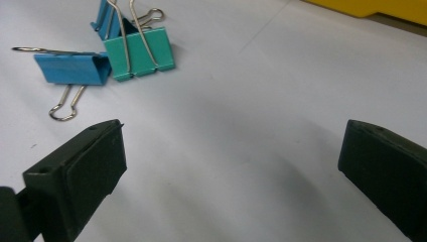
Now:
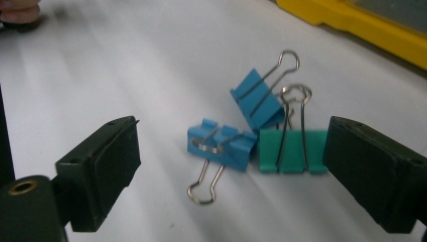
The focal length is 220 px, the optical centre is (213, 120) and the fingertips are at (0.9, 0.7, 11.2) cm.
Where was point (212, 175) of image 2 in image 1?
[74, 96]
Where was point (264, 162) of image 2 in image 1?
[117, 71]
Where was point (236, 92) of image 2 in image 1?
[96, 24]
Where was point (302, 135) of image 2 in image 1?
[143, 37]
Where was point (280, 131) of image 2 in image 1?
[122, 38]
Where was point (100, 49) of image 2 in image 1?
out of view
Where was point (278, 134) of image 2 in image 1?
[121, 41]
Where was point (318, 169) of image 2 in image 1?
[167, 65]
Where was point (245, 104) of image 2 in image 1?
[102, 30]
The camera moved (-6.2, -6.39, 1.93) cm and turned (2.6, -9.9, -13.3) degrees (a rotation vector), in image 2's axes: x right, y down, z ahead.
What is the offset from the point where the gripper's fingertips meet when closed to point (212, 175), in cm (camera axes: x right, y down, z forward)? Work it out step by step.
In image 1: (74, 96)
Lens distortion: small
Corrected for the turn = (74, 96) rotated by (-2.6, 9.9, 13.3) degrees = (130, 83)
Disparity in y = 83 - 175 = -92 px
Pixels from centre = 83 - 120 = -37 px
Depth = (focal length * move down - pixels from centre * move ahead) / disparity = (220 * (-6.39) - (-37) * 1.93) / (-92) = (-1405.8 - (-71.41)) / (-92) = -1334.39 / (-92) = 14.5 cm
Right of the camera = (x - centre x) * depth / focal length = (212 - 213) * 14.5 / 220 = -0.1 cm
Down from the camera = (y - centre y) * depth / focal length = (175 - 120) * 14.5 / 220 = 3.6 cm
Offset = (right, down, depth) - fingertips = (-0.1, 3.6, 14.5) - (0.9, 0.7, 11.2) = (-1.0, 2.9, 3.3) cm
Would the fingertips close on that exact spot? no
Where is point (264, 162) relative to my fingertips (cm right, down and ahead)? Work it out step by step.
In image 1: (117, 71)
Lens distortion: small
Corrected for the turn = (117, 71) rotated by (-2.6, 9.9, 13.3) degrees = (171, 68)
Disparity in y = 68 - 162 = -94 px
Pixels from centre = 68 - 120 = -52 px
Depth = (focal length * move down - pixels from centre * move ahead) / disparity = (220 * (-6.39) - (-52) * 1.93) / (-94) = (-1405.8 - (-100.36)) / (-94) = -1305.44 / (-94) = 13.9 cm
Right of the camera = (x - centre x) * depth / focal length = (264 - 213) * 13.9 / 220 = 3.2 cm
Down from the camera = (y - centre y) * depth / focal length = (162 - 120) * 13.9 / 220 = 2.7 cm
Offset = (right, down, depth) - fingertips = (3.2, 2.7, 13.9) - (0.9, 0.7, 11.2) = (2.3, 2.0, 2.7) cm
Would the fingertips close on that exact spot? no
